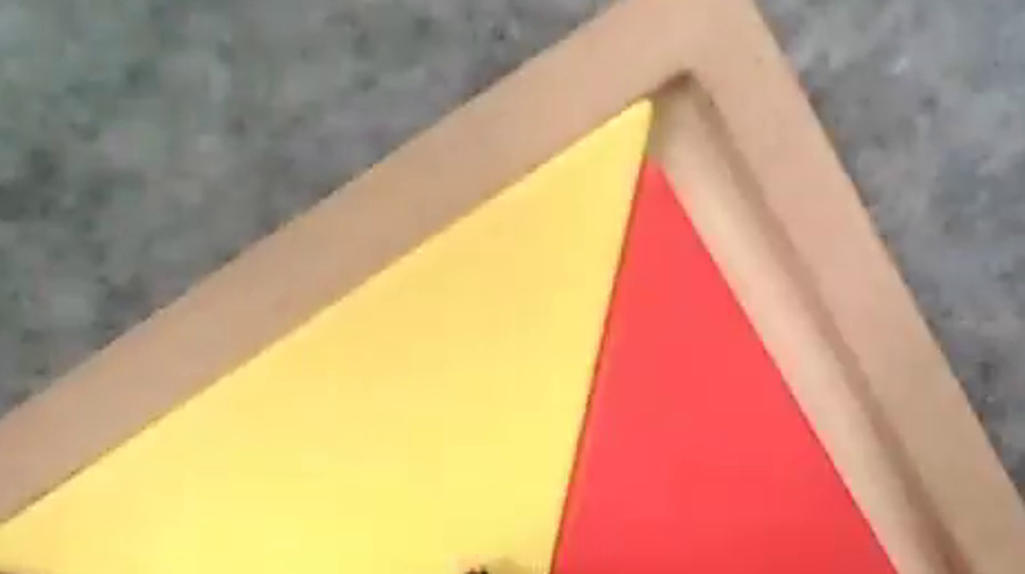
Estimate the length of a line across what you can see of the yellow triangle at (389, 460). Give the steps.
Real size ≈ 3.5 cm
Opposite edges: (302, 329), (462, 568)
Size in the image = √((462 − 302)² + (568 − 329)²) = 288 px
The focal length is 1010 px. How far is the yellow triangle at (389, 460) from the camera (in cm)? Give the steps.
Distance from the camera = focal length × real size / size in the image = 1010 × 3.5 / 288 = 12.3 cm
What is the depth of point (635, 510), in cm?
12.6
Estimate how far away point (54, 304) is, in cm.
12.4
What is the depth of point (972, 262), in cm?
12.9
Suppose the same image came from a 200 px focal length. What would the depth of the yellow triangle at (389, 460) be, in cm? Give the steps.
Distance from the camera = focal length × real size / size in the image = 200 × 3.5 / 288 = 2.4 cm
